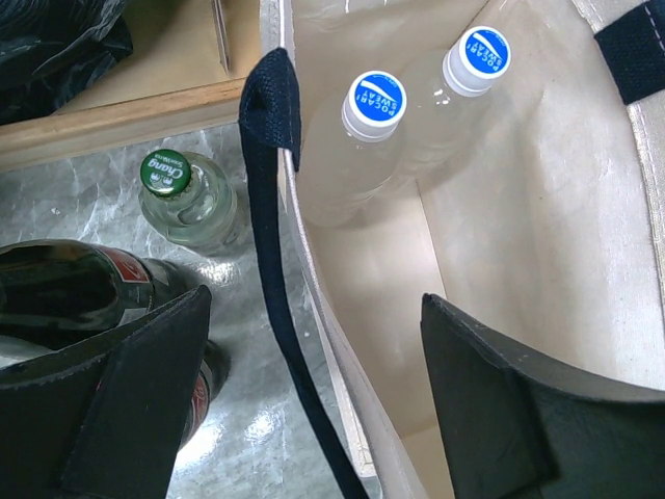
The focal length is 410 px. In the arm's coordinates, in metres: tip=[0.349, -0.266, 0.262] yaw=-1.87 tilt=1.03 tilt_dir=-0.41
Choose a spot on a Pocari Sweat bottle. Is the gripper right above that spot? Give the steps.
Pocari Sweat bottle: pixel (449, 83)
Spot straight below the gripper: (280, 306)
Offset right in the picture ≈ 0.082 m
Offset up in the picture ≈ 0.124 m
Picture right, in the arm's axes = (cos(yaw), sin(yaw)) = (cos(-1.87), sin(-1.87)) = (-0.295, -0.956)
Picture up, in the arm's axes = (-sin(yaw), cos(yaw)) = (0.956, -0.295)
Move = offset right * picture right + offset up * picture up = 0.082 * (-0.295, -0.956) + 0.124 * (0.956, -0.295) = (0.094, -0.115) m
Goal = tip + move = (0.349, -0.266) + (0.094, -0.115) = (0.443, -0.381) m
Length of the move = sqrt(0.094^2 + (-0.115)^2) = 0.149 m
Lined up (within 0.02 m)? 0.149 >= 0.02, so no
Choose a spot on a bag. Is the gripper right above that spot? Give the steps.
Bag: pixel (536, 231)
Spot straight below the gripper: (280, 306)
Offset right in the picture ≈ 0.156 m
Offset up in the picture ≈ 0.048 m
Picture right, in the arm's axes = (cos(yaw), sin(yaw)) = (cos(-1.87), sin(-1.87)) = (-0.295, -0.956)
Picture up, in the arm's axes = (-sin(yaw), cos(yaw)) = (0.956, -0.295)
Move = offset right * picture right + offset up * picture up = 0.156 * (-0.295, -0.956) + 0.048 * (0.956, -0.295) = (0.000, -0.163) m
Goal = tip + move = (0.349, -0.266) + (0.000, -0.163) = (0.349, -0.429) m
Length of the move = sqrt(0.000^2 + (-0.163)^2) = 0.163 m
Lined up (within 0.02 m)? 0.163 >= 0.02, so no
